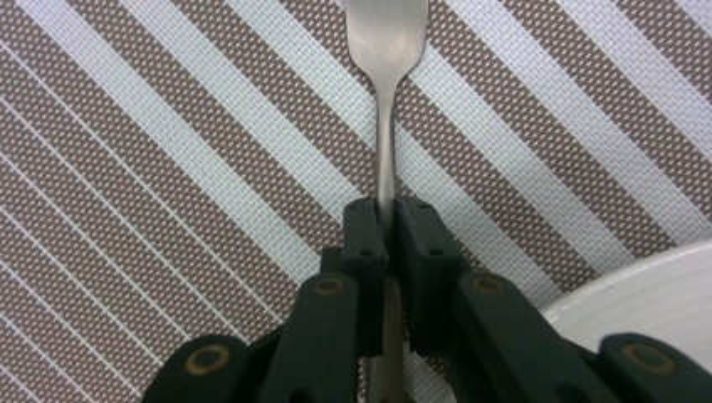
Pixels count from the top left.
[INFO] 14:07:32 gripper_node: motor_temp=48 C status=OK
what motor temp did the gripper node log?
48 C
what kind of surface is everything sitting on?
A woven mat or cloth with brown and whitish diagonal stripes.
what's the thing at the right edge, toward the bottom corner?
It's part of a round white dish, probably a plate or bowl.
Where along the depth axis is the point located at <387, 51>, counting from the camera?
Roughly 99 millimeters from the viewpoint.
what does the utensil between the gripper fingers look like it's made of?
It looks like metal, probably stainless steel.
